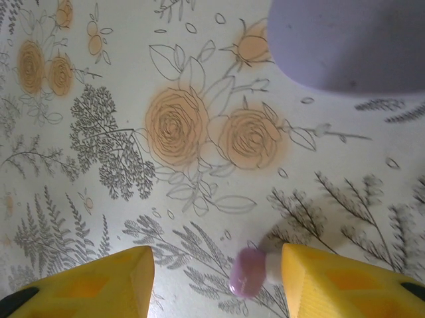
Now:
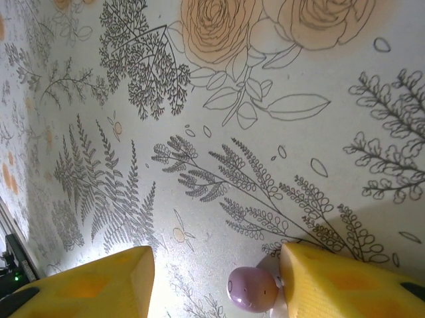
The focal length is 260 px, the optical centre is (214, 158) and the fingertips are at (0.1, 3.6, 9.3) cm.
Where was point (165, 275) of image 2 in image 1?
out of view
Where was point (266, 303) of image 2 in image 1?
out of view
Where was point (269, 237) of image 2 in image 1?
[223, 297]
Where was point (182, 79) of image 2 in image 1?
[148, 172]
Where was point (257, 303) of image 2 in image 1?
out of view
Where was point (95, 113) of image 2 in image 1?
[65, 187]
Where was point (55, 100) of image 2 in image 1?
[19, 169]
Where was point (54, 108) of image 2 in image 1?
[17, 177]
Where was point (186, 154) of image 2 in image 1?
[153, 231]
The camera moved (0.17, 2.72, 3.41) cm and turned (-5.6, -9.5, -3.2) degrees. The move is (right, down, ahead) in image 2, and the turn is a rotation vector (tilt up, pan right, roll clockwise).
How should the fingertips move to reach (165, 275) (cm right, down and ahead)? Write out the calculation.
Match in image 1: out of view, so can't triangulate
Depth by eye ≈ 14.7 cm
Right of the camera = (x - centre x) · depth / focal length = (165 - 214) · 14.7 / 260 = -2.8 cm
Down from the camera = (y - centre y) · depth / focal length = (275 - 158) · 14.7 / 260 = 6.6 cm
Offset = (right, down, depth) - fingertips = (-2.8, 6.6, 14.7) - (0.1, 3.6, 9.3) = (-2.9, 3.0, 5.4) cm
Would the fingertips close on that exact spot? no
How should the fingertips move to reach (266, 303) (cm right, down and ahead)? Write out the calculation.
Match in image 1: out of view, so can't triangulate
Depth by eye ≈ 9.3 cm
Right of the camera = (x - centre x) · depth / focal length = (266 - 214) · 9.3 / 260 = 1.9 cm
Down from the camera = (y - centre y) · depth / focal length = (303 - 158) · 9.3 / 260 = 5.2 cm
Offset = (right, down, depth) - fingertips = (1.9, 5.2, 9.3) - (0.1, 3.6, 9.3) = (1.8, 1.6, 0.0) cm
Would the fingertips close on that exact spot? maybe
